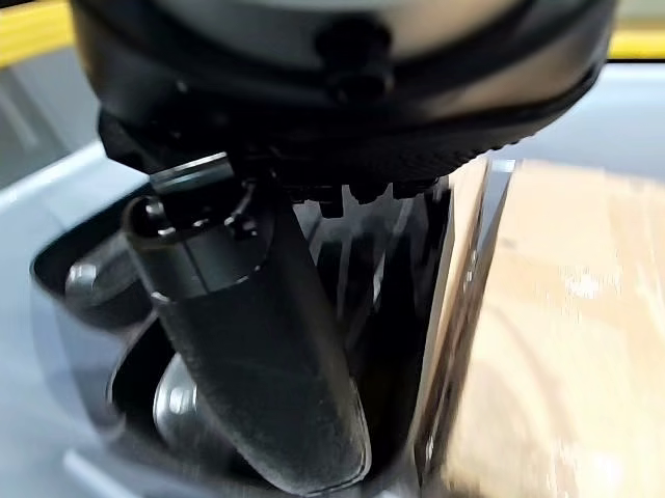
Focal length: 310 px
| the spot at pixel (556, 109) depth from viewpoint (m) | 0.054 |
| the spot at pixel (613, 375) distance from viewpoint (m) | 0.121 |
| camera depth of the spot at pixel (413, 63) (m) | 0.046 |
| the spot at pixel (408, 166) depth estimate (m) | 0.064 |
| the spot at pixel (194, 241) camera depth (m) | 0.046 |
